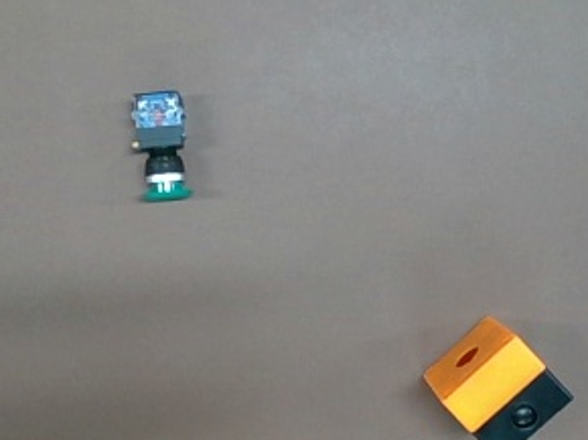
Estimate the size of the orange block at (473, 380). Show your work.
Real span ≈ 6.9 cm
Edge pixels: (446, 405), (519, 340)
Span in pixels = √((519 − 446)² + (405 − 340)²) = 98 px
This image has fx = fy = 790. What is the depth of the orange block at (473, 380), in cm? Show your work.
Distance = focal length × real span / span in pixels = 790 × 6.9 / 98 = 55.6 cm
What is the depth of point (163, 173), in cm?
58.2
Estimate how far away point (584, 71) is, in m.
0.589
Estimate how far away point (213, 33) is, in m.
0.587
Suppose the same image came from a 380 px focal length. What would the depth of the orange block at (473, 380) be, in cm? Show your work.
Distance = focal length × real span / span in pixels = 380 × 6.9 / 98 = 26.8 cm
